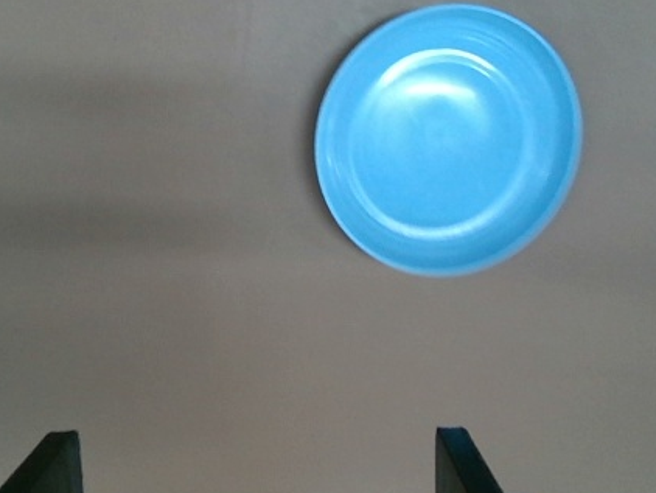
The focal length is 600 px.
How far is the blue plate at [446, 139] from where the fingertips are?
=> It measures 337 mm.
